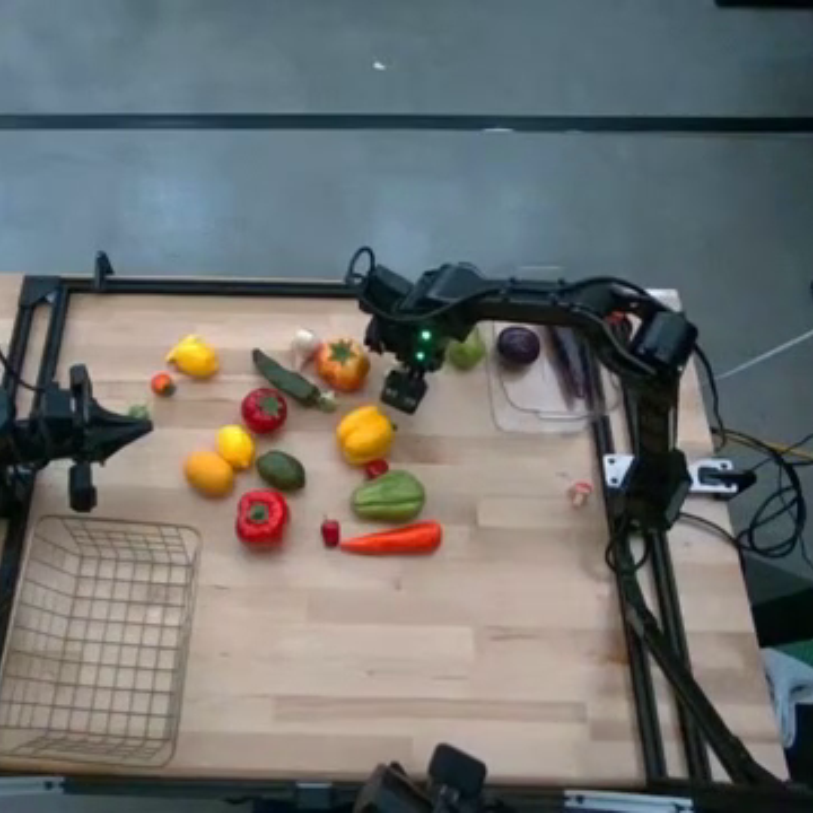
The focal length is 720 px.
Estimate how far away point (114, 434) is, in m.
0.90
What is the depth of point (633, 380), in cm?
74.9
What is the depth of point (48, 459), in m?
0.89
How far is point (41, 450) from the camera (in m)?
0.88
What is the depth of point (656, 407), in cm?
79.8
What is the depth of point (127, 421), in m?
0.91
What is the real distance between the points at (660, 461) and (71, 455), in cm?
72.1
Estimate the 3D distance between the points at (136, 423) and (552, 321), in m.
0.51
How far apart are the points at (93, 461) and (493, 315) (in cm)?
51.5
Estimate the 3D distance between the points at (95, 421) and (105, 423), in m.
0.01
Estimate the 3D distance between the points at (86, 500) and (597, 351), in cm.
59.9
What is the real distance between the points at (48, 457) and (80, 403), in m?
0.08
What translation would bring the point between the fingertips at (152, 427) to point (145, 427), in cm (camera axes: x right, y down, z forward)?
-0.7, 0.0, -0.7
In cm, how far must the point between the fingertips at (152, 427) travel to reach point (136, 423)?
2.1
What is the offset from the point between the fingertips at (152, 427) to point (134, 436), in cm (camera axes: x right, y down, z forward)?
-2.0, 1.1, -1.3
